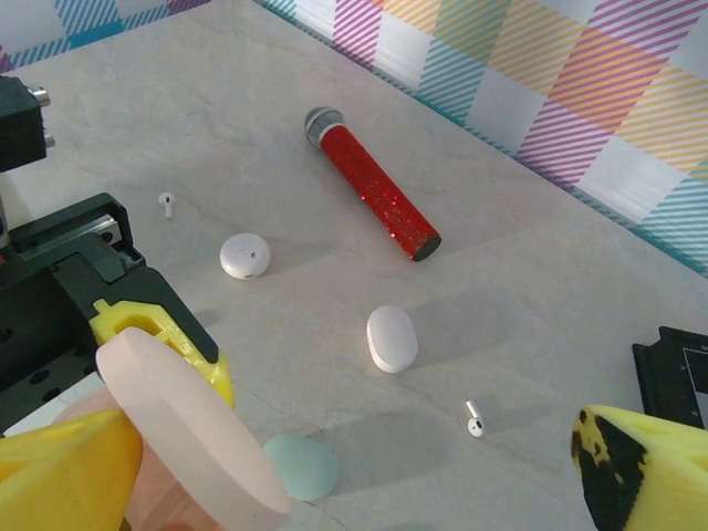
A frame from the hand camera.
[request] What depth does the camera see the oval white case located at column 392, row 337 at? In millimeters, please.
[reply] 384 mm
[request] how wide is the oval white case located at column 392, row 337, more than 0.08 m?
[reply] no
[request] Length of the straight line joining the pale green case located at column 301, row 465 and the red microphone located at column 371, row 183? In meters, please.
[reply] 0.290 m
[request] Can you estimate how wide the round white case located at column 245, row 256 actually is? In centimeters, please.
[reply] 4.9 cm
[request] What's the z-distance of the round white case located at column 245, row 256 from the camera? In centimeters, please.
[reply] 42.2 cm
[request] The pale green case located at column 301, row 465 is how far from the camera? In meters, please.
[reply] 0.318 m
